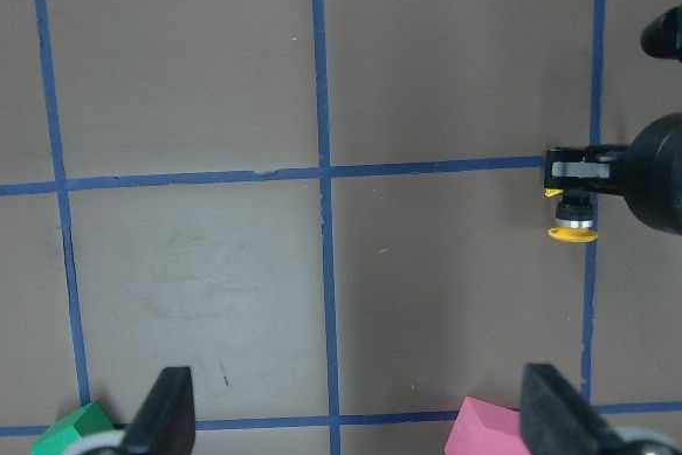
TCP lateral offset to the yellow cap located at 566,234 - Right by 7.6 in.
